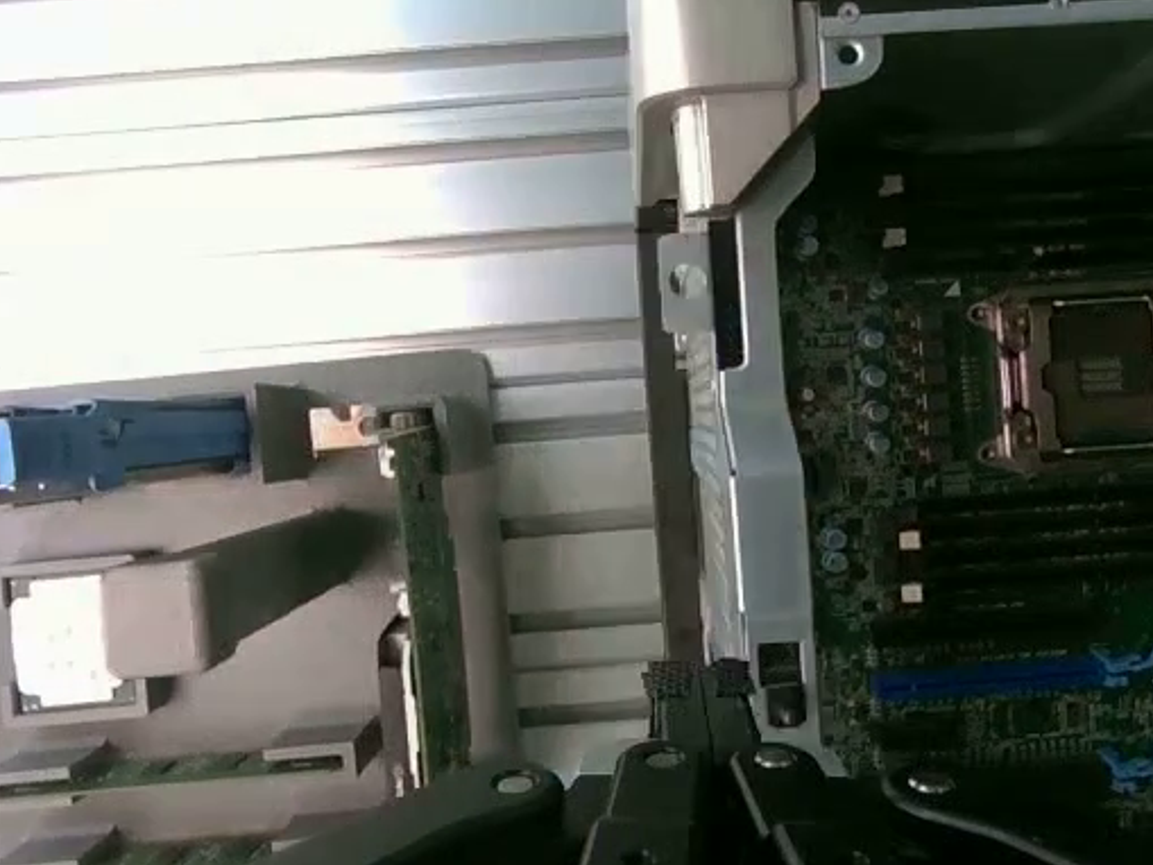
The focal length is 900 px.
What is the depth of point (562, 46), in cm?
37.0
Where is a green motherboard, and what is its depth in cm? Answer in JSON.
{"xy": [1083, 377], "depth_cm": 35.4}
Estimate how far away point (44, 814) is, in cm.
36.0
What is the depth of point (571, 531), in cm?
37.2
